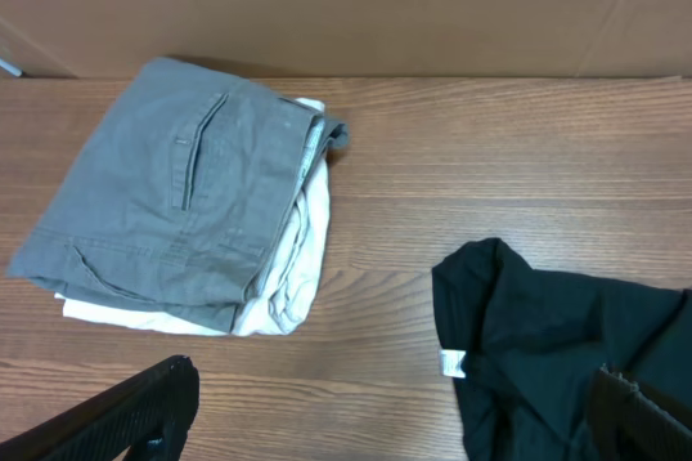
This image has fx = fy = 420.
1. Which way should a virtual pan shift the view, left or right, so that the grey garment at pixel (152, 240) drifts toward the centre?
left
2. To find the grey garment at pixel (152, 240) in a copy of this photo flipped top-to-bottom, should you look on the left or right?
left
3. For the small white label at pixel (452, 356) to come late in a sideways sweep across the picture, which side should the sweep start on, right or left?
left
